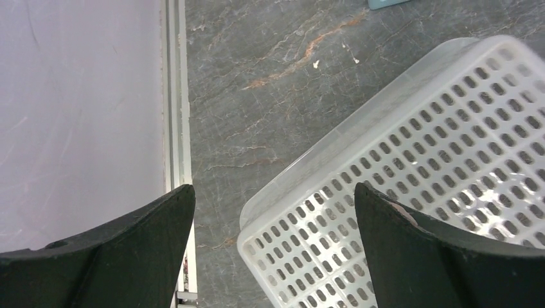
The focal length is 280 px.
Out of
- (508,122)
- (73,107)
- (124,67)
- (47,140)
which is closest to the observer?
(508,122)

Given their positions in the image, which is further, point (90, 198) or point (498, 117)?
point (90, 198)

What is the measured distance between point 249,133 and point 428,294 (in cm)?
30.2

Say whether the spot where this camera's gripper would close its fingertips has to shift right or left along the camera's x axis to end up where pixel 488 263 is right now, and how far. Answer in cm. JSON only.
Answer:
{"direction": "right", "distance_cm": 4.4}

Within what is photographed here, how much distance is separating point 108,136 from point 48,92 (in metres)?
0.082

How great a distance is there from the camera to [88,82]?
338mm

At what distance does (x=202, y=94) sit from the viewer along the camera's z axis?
1.267 feet

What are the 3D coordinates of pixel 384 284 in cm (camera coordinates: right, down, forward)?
(4.2, 5.1, 10.8)

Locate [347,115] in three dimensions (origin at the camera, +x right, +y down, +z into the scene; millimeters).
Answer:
(82, -47, 325)

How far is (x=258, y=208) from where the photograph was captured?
1.146ft

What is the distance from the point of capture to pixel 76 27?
0.328m

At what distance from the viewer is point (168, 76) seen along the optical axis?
0.426 m

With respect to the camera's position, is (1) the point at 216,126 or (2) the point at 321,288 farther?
(1) the point at 216,126

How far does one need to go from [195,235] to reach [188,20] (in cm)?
30.7

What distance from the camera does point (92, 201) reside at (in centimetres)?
33.2

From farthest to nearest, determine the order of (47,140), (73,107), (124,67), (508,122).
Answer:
1. (124,67)
2. (73,107)
3. (47,140)
4. (508,122)

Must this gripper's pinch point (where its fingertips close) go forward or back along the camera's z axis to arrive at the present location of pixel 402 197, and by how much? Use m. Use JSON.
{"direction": "forward", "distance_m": 0.052}

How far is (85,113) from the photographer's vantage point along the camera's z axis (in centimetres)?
33.2

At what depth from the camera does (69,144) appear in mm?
311

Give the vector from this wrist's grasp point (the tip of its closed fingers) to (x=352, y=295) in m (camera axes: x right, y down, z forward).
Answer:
(0.062, 0.092, 0.068)

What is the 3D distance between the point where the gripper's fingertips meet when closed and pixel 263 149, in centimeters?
20.7

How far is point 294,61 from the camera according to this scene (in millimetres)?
348

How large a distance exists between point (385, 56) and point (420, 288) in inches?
11.48

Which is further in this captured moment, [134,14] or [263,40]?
[134,14]

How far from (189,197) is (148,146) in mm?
325

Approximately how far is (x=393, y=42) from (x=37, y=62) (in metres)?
0.384

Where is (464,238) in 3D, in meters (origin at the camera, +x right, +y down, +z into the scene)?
(0.052, 0.023, 0.077)
